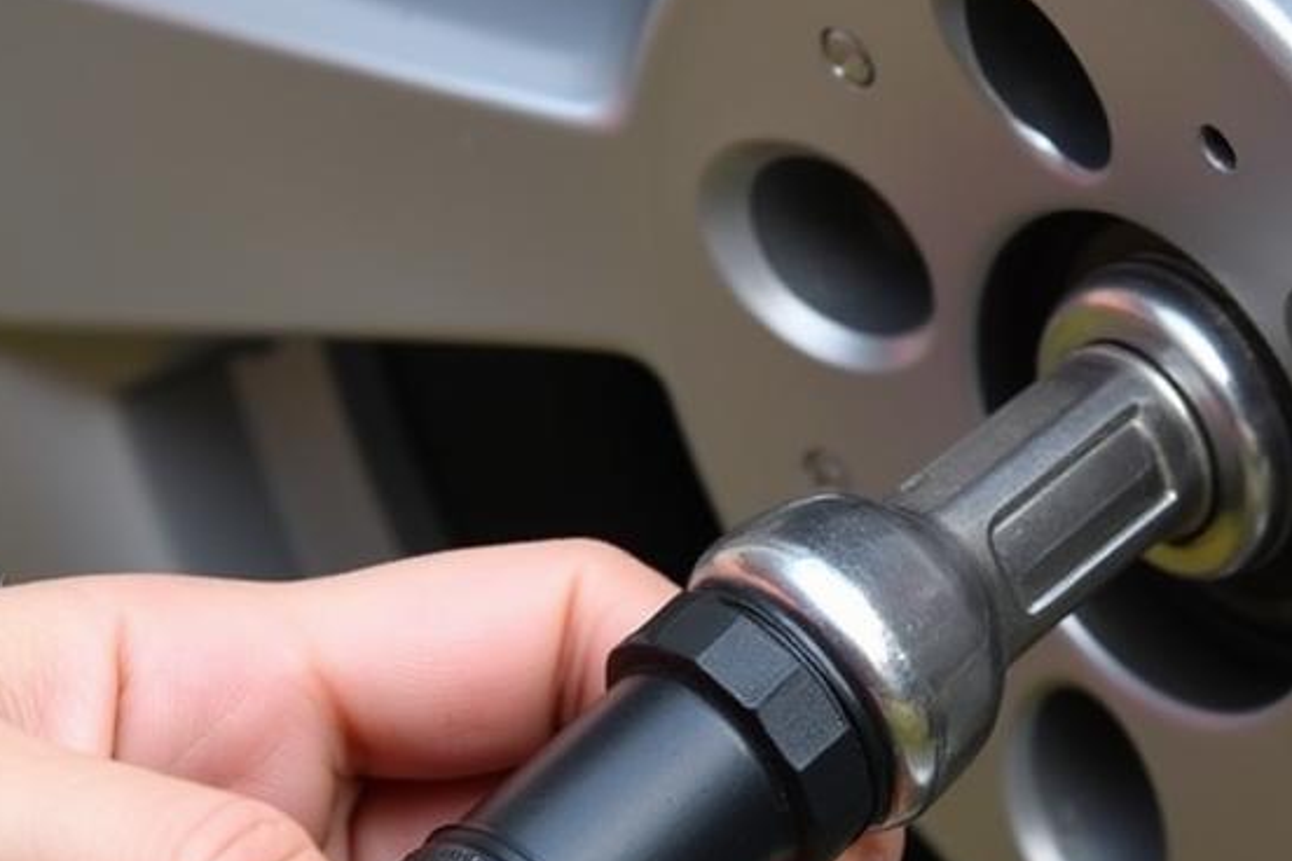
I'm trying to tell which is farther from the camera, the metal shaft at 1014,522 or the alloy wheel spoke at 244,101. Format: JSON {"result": "alloy wheel spoke"}
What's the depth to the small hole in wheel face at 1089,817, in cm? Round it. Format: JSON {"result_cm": 64}
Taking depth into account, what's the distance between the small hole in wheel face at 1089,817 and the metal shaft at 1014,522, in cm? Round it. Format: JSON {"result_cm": 8}
